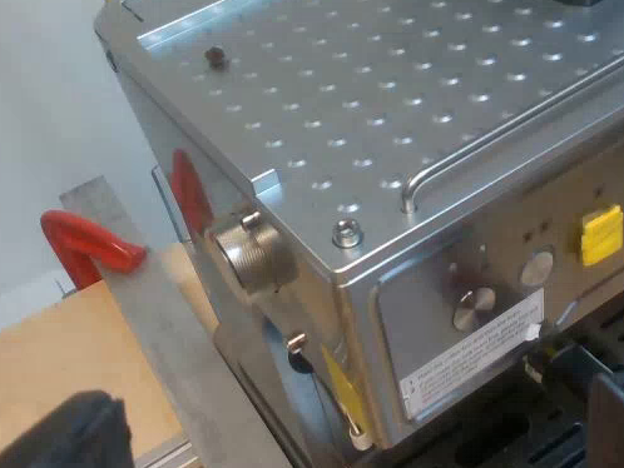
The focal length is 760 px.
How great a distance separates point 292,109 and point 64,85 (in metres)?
0.677

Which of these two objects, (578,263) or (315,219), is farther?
(578,263)

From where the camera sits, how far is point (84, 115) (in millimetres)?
942

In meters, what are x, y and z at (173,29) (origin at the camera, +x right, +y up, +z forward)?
(-0.066, 0.098, 0.373)

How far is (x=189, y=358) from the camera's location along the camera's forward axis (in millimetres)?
603

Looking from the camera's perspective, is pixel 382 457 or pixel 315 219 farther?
pixel 382 457

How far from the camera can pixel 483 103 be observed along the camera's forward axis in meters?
0.281

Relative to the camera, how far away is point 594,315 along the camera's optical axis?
0.536m

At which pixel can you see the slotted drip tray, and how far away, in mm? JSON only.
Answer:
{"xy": [622, 356], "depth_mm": 507}

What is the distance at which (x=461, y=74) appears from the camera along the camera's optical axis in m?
0.299

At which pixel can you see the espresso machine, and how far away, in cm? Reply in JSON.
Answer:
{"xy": [422, 105], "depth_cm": 28.9}

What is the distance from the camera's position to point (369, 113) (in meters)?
0.293

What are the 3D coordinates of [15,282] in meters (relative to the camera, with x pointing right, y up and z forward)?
(-0.389, -0.064, 1.016)

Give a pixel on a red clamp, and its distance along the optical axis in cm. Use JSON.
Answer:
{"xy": [84, 243], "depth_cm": 72.0}

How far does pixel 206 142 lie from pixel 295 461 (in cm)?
28.4

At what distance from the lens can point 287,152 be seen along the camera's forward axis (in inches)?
11.31

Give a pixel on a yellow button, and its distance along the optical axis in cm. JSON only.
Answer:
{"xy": [600, 233], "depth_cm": 28.6}

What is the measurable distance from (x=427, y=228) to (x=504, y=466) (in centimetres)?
27.9

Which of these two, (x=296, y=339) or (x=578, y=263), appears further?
(x=296, y=339)

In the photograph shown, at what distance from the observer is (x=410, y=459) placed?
484mm

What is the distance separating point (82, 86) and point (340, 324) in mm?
751
